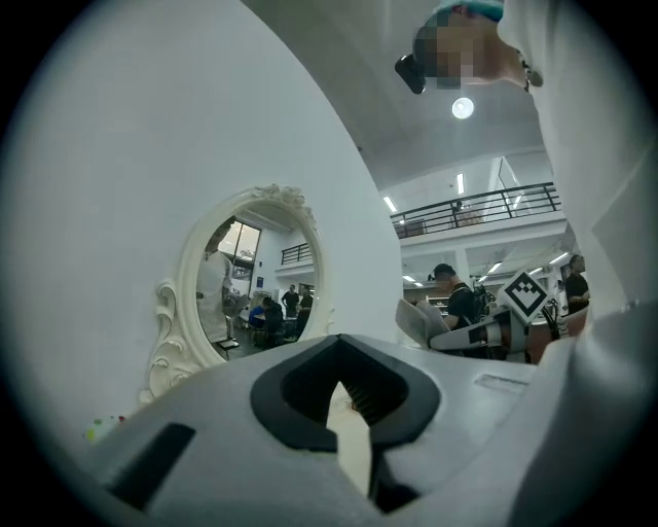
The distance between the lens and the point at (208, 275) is 366 mm.
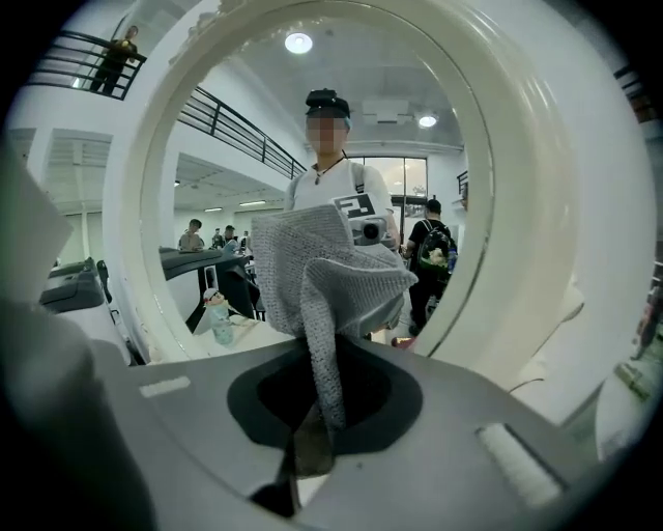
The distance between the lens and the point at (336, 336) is 95 mm.
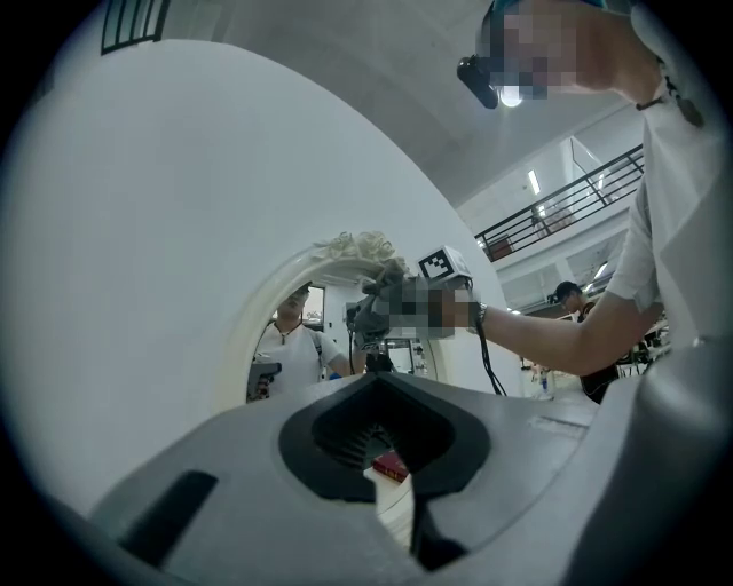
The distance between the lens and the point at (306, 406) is 68 mm.
